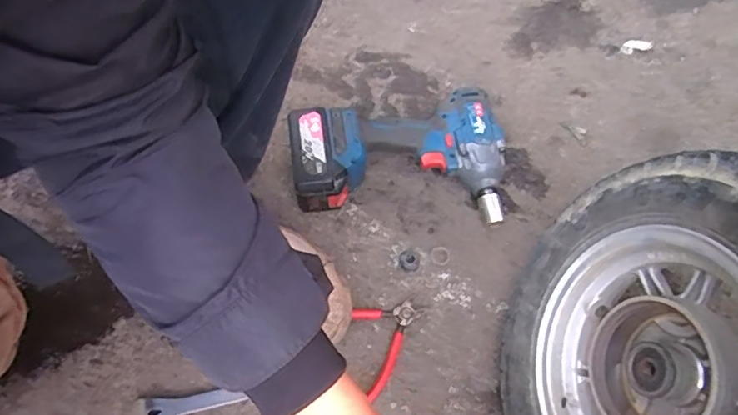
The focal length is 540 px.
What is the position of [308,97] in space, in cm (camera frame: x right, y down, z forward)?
(-8.2, -15.0, 73.8)

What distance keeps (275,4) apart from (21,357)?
518mm

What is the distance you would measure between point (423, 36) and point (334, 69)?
0.457 ft

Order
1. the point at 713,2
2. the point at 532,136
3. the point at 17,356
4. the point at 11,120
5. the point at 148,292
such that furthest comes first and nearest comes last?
1. the point at 713,2
2. the point at 532,136
3. the point at 17,356
4. the point at 148,292
5. the point at 11,120

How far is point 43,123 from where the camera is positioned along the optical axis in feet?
0.860

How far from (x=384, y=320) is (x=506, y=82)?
376mm

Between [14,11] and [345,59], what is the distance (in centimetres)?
56.5

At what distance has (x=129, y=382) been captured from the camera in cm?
58.2

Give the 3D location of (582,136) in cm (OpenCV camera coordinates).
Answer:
(27.9, -9.3, 70.7)

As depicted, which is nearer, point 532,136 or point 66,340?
point 66,340

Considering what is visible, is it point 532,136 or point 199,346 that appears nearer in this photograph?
point 199,346

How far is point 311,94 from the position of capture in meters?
0.739

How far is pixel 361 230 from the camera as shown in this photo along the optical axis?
0.659 metres

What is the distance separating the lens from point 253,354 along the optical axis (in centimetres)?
30.2

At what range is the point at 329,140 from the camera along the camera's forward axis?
24.46 inches

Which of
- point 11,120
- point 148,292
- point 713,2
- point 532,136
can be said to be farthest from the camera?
point 713,2

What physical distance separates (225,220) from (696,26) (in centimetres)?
77.0

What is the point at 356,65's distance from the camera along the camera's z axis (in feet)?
2.460

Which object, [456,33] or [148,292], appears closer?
[148,292]

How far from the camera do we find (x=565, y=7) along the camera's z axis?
2.618 ft

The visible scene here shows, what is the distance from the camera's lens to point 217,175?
31.2 centimetres

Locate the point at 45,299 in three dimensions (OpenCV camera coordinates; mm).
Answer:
(-368, 105, 616)

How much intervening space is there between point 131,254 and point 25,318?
0.412 meters
